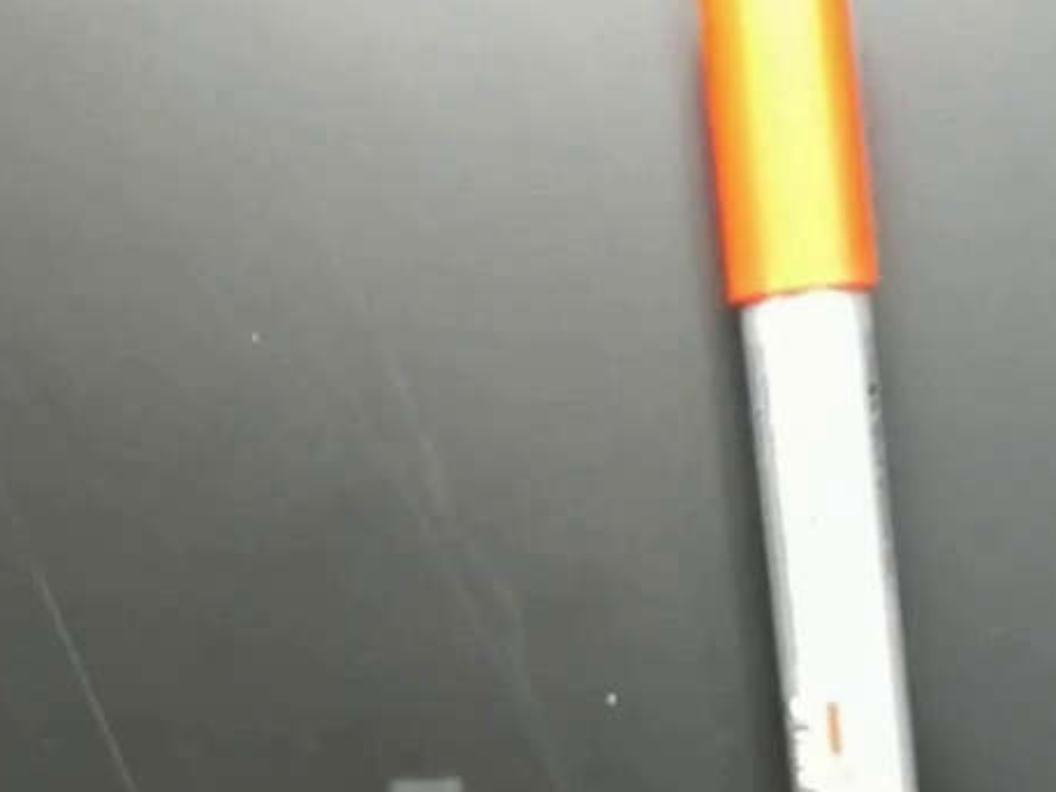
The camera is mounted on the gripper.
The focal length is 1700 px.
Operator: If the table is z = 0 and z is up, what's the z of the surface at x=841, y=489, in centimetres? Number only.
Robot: 1.8
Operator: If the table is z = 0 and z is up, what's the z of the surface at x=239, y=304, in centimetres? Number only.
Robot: 0.0
